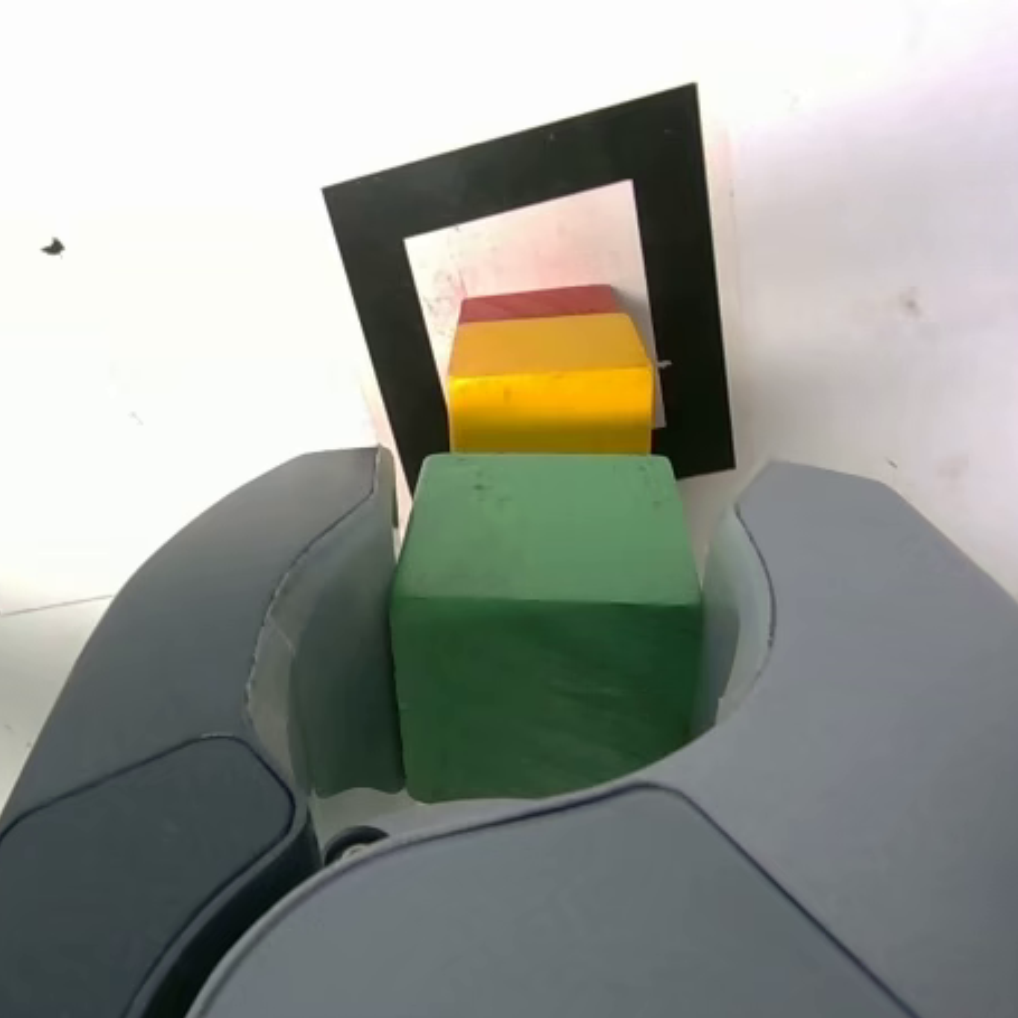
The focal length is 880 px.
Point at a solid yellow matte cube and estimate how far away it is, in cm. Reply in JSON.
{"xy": [542, 385], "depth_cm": 17.3}
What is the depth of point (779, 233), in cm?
22.7
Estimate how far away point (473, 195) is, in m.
0.231
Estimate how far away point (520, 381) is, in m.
0.174
